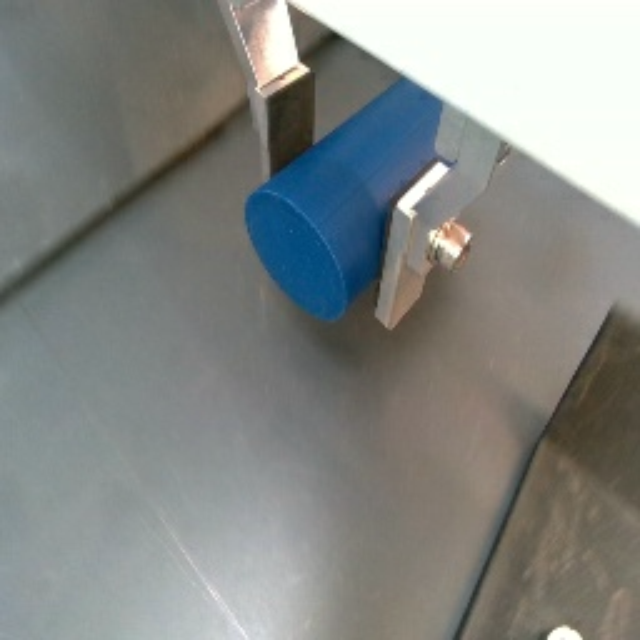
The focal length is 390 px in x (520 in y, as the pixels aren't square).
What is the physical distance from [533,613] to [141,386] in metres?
0.149

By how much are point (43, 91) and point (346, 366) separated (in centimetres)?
17.3

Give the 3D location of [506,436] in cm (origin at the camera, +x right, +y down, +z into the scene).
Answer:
(7.2, 3.2, 14.5)

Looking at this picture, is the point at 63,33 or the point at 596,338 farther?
the point at 63,33

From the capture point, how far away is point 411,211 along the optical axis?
4.44 inches

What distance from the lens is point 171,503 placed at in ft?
0.453

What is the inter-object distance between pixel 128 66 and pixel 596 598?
25.8 centimetres

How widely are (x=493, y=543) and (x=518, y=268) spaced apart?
0.321 feet

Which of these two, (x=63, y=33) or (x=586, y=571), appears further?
(x=63, y=33)

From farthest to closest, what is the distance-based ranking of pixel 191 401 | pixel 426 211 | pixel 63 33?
pixel 63 33 → pixel 191 401 → pixel 426 211

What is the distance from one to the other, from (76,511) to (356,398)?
0.106 metres

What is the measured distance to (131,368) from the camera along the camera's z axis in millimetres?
164

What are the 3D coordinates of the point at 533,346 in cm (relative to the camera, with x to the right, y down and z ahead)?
(9.2, 0.7, 16.2)

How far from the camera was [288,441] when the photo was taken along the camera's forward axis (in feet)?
0.483

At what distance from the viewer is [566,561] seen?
0.118 meters

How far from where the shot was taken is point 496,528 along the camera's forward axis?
130 millimetres

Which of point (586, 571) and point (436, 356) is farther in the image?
point (436, 356)

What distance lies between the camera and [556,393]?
152 millimetres

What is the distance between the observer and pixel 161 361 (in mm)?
165

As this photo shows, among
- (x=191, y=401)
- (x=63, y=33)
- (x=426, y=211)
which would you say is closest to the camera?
(x=426, y=211)

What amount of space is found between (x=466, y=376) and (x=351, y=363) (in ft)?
0.151

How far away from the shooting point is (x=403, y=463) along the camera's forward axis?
14.2cm

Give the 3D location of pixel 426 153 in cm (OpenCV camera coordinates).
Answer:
(4.3, -4.8, 14.7)
